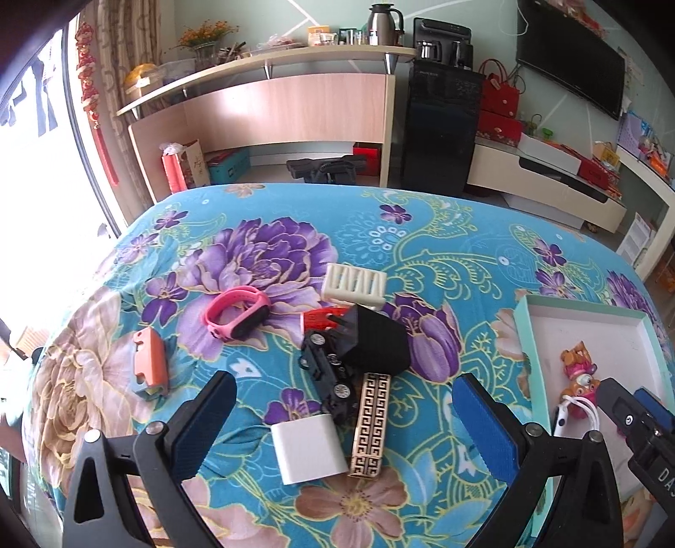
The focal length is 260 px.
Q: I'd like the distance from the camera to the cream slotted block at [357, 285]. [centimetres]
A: ~20.6 cm.
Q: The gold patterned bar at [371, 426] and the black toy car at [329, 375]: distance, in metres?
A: ~0.046 m.
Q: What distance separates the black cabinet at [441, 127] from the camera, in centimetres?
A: ~92.1 cm.
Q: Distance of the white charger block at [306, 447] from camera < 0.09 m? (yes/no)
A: No.
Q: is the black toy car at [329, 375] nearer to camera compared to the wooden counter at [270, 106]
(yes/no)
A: Yes.
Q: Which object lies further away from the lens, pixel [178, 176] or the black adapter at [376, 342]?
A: Pixel [178, 176].
